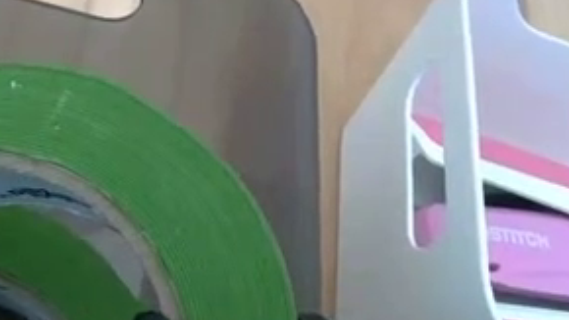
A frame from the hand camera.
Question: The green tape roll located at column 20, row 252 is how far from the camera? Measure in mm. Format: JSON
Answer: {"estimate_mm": 138}

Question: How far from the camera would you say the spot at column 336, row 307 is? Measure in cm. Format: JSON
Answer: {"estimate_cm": 22}

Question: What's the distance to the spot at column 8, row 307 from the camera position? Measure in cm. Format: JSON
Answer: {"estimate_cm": 16}

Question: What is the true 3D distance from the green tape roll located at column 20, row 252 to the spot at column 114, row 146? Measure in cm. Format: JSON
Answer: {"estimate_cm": 5}

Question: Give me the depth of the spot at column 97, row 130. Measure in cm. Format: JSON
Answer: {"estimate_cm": 10}

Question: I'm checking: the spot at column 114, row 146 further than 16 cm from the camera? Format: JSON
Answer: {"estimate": false}

